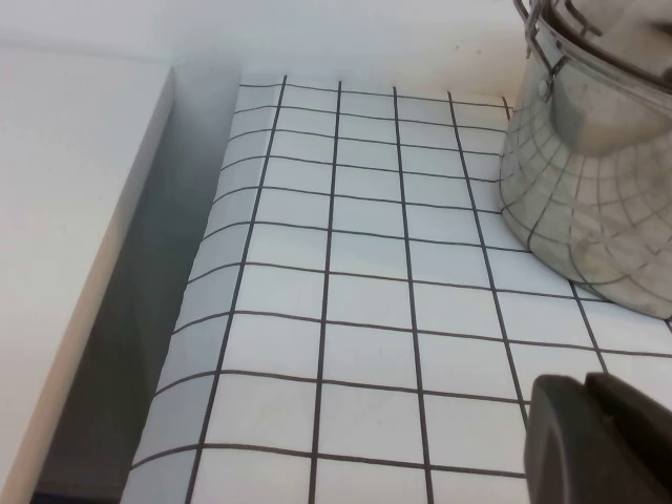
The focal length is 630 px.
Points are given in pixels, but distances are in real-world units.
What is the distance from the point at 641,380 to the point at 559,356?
41 millimetres

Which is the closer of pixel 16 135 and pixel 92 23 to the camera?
pixel 16 135

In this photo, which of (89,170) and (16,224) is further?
(89,170)

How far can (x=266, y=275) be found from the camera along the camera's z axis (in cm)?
35.8

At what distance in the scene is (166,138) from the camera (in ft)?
1.99

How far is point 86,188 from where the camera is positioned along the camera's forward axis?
0.41 m

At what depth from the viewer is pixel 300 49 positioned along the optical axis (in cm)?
55.1

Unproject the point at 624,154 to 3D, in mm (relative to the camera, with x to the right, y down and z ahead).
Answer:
(144, -50, 318)

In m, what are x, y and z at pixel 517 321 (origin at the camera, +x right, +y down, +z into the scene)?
(0.099, 0.037, 0.348)

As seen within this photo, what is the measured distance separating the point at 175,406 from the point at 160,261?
1.391 feet

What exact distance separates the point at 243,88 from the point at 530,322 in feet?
1.07

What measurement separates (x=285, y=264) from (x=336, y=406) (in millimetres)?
104

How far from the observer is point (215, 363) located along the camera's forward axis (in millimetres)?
307

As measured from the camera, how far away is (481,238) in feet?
1.32

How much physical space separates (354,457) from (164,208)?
44.6 cm

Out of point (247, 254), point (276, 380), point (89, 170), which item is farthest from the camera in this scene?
point (89, 170)

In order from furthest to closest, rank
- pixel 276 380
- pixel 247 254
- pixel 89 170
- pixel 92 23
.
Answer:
pixel 92 23 > pixel 89 170 > pixel 247 254 > pixel 276 380

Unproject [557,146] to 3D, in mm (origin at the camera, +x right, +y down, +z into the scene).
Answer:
(122, -60, 352)

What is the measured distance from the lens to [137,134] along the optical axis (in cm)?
46.8

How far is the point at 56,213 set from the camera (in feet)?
1.27

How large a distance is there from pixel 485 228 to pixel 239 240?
15.9cm

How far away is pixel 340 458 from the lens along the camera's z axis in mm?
272

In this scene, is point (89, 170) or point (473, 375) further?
point (89, 170)
